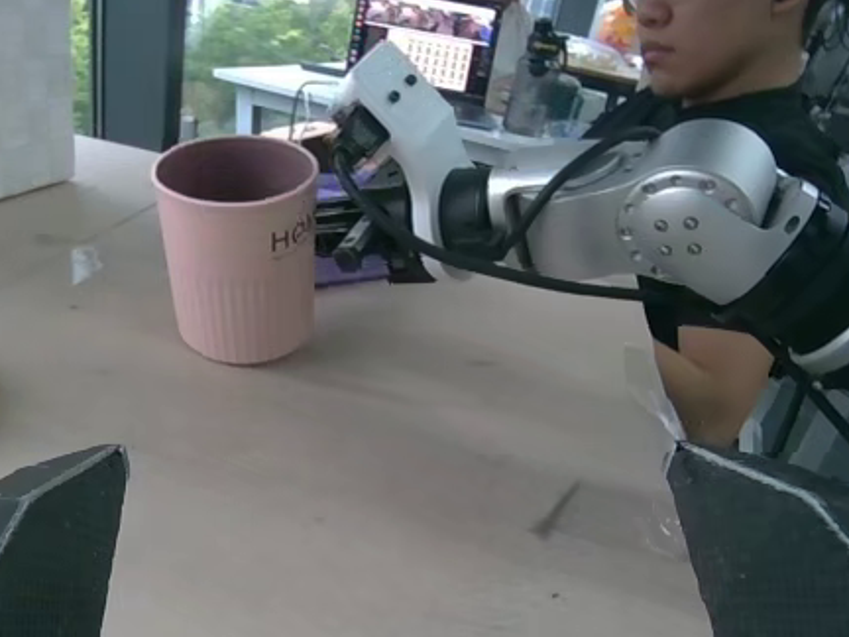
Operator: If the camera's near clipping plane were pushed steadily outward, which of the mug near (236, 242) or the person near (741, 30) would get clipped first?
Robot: The mug
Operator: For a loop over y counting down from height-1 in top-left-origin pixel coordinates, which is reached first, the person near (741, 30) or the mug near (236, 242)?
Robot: The mug
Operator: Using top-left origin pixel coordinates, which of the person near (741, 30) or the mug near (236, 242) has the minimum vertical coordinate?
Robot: The person
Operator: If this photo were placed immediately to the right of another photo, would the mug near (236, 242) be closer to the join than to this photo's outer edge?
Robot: Yes
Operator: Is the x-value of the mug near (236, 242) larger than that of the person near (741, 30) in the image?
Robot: No
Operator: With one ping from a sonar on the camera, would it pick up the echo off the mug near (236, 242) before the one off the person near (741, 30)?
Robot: Yes
